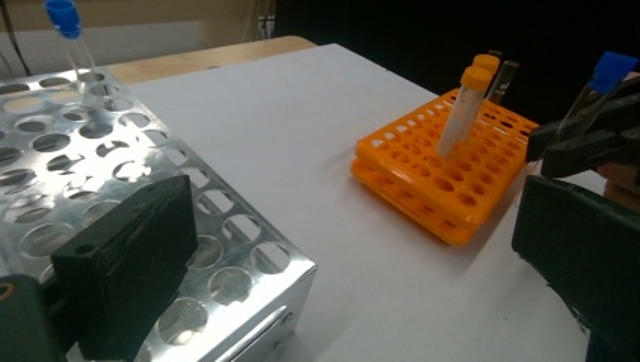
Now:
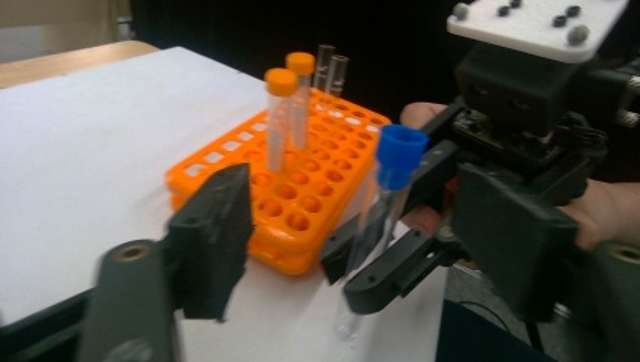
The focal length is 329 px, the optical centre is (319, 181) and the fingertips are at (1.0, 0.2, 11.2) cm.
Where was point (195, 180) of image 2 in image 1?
[379, 151]
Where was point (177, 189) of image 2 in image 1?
[365, 156]
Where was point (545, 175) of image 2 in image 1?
out of view
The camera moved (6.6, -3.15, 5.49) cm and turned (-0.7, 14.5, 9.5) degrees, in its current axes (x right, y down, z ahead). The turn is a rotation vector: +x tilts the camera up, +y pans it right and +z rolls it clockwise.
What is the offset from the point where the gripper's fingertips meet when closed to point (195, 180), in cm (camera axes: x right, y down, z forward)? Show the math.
In image 1: (379, 151)
Lens distortion: small
Corrected for the turn = (379, 151) rotated by (0.7, -14.5, -9.5) degrees = (289, 145)
Shift in x = 289 - 195 = 94 px
Pixels from centre = 289 - 319 = -30 px
Depth = (focal length * move right - pixels from centre * move ahead) / shift = (329 * 6.6 - (-30) * 5.49) / 94 = (2171.4 - (-164.7)) / 94 = 2336.1 / 94 = 24.9 cm
Right of the camera = (x - centre x) * depth / focal length = (195 - 319) * 24.9 / 329 = -9.4 cm
Down from the camera = (y - centre y) * depth / focal length = (180 - 181) * 24.9 / 329 = -0.1 cm
From the fingertips = (right, down, depth) - fingertips = (-9.4, -0.1, 24.9) - (1.0, 0.2, 11.2) = (-10.4, -0.3, 13.7) cm
If I closed now, would that point be between the fingertips? no
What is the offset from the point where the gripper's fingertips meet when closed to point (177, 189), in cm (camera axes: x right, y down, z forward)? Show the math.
In image 1: (365, 156)
Lens distortion: small
Corrected for the turn = (365, 156) rotated by (0.7, -14.5, -9.5) degrees = (277, 152)
Shift in x = 277 - 177 = 100 px
Pixels from centre = 277 - 319 = -42 px
Depth = (focal length * move right - pixels from centre * move ahead) / shift = (329 * 6.6 - (-42) * 5.49) / 100 = (2171.4 - (-230.58)) / 100 = 2401.98 / 100 = 24.0 cm
Right of the camera = (x - centre x) * depth / focal length = (177 - 319) * 24.0 / 329 = -10.4 cm
Down from the camera = (y - centre y) * depth / focal length = (189 - 181) * 24.0 / 329 = 0.6 cm
From the fingertips = (right, down, depth) - fingertips = (-10.4, 0.6, 24.0) - (1.0, 0.2, 11.2) = (-11.4, 0.4, 12.8) cm
If I closed now, would that point be between the fingertips? no
